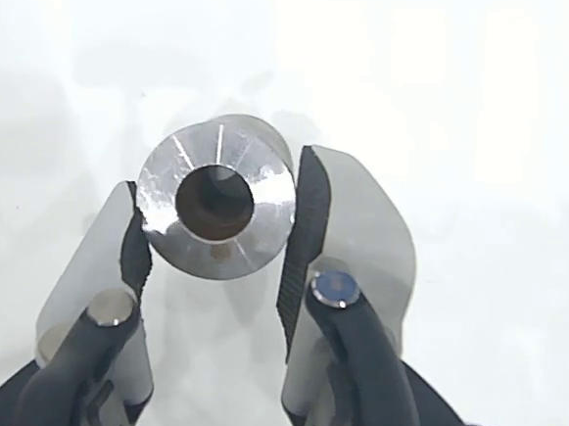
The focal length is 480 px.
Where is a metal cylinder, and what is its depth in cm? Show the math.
Location: (216, 196)
Opposite edges: (198, 124), (239, 276)
Apparent size = √((239 − 198)² + (276 − 124)²) = 157 px
True size ≈ 3.5 cm
Depth = focal length × true size / apparent size = 480 × 3.5 / 157 = 10.7 cm
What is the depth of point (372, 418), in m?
0.07
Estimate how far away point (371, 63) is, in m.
0.15
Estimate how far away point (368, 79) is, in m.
0.15
